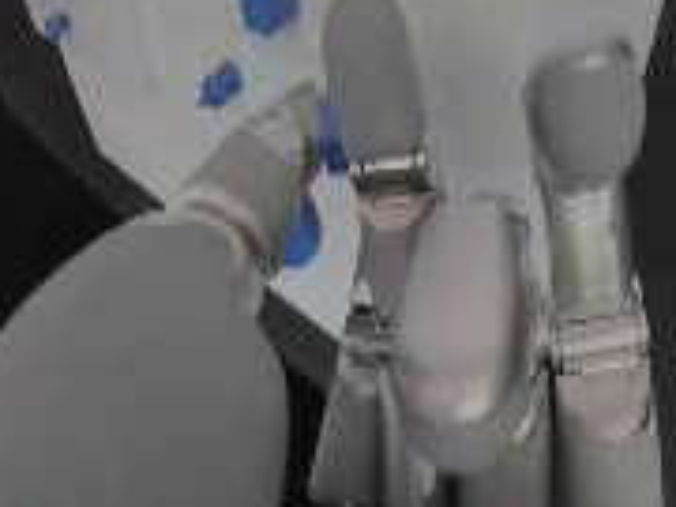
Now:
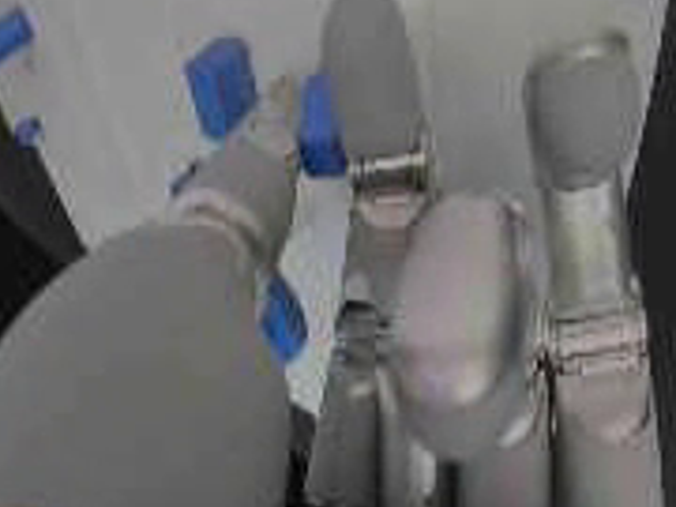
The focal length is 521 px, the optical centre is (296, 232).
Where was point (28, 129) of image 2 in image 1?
[55, 27]
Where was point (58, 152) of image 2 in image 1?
[84, 49]
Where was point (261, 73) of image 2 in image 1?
out of view
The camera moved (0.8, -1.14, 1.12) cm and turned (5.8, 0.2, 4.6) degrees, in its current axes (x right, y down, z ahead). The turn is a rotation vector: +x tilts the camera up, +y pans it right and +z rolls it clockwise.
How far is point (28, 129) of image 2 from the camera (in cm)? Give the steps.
Same point in image 1: (55, 27)
Lens distortion: too large to triangulate
Depth by eye ~ 29.6 cm
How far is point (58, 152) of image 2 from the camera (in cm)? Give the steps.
Same point in image 1: (84, 49)
Lens distortion: too large to triangulate
Depth by eye ~ 31.0 cm
